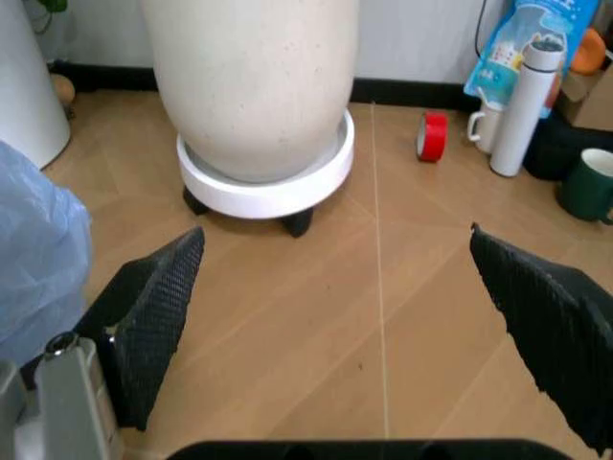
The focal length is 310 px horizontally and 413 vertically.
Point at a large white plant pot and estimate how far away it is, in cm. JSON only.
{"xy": [254, 86], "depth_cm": 46.3}
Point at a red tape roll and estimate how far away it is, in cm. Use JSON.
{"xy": [433, 135], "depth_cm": 74.1}
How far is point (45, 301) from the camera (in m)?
0.262
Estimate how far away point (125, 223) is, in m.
0.679
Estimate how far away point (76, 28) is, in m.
1.011
